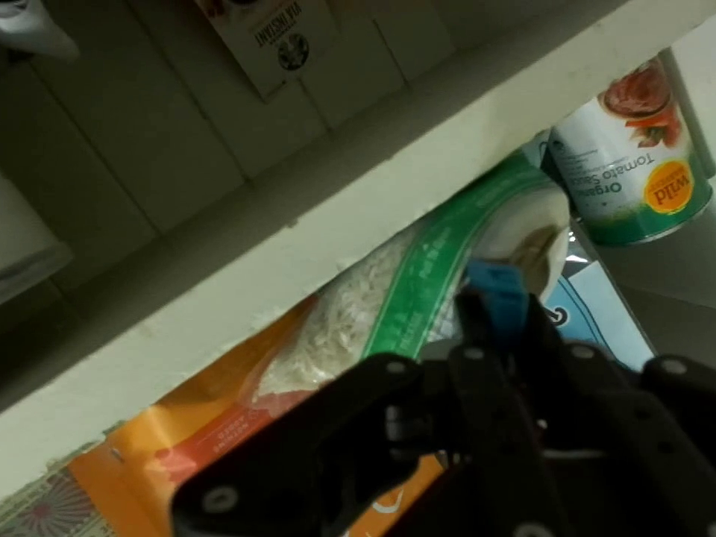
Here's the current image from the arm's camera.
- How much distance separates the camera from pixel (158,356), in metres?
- approximately 0.156 metres
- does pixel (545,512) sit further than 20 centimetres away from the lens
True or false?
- false
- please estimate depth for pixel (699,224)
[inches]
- approximately 13.9 inches
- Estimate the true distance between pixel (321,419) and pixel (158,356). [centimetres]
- approximately 7.2 centimetres
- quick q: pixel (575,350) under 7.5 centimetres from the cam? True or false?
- false
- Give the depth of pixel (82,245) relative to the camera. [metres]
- approximately 0.428 metres
